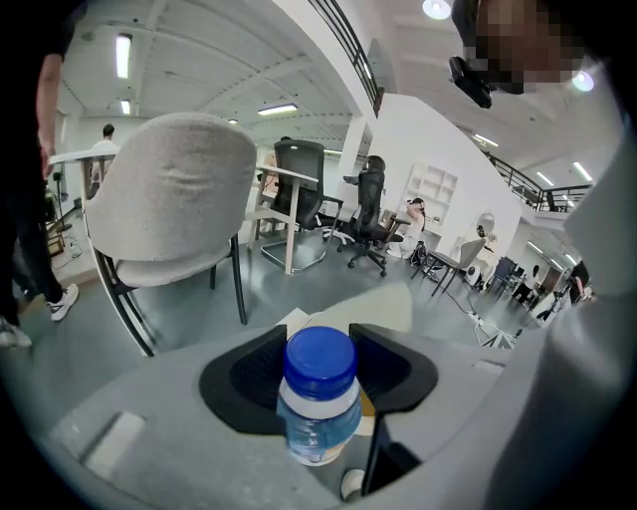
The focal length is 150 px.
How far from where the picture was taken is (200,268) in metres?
0.39

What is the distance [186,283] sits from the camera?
77.4 cm

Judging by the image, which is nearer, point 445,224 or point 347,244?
point 347,244

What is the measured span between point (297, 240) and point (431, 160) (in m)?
3.33

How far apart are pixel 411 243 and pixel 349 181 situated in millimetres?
1433

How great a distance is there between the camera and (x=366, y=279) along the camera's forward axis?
144.3cm

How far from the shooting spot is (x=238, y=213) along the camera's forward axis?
368 millimetres

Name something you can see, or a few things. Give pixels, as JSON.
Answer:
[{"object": "blue cap", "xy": [318, 361]}]

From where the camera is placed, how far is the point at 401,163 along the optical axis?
9.311ft

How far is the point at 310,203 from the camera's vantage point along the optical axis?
109.0 cm

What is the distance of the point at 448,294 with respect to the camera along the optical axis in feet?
5.19

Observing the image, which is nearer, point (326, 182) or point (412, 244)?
point (412, 244)

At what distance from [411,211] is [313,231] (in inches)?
63.96

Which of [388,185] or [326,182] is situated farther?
[326,182]

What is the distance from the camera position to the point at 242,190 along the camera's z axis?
0.32 metres

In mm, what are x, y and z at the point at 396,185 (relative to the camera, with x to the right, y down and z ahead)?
(1779, -1492, 2995)

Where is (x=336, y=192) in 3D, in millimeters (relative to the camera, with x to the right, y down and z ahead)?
(312, -954, 2311)

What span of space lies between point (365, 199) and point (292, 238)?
0.93 metres
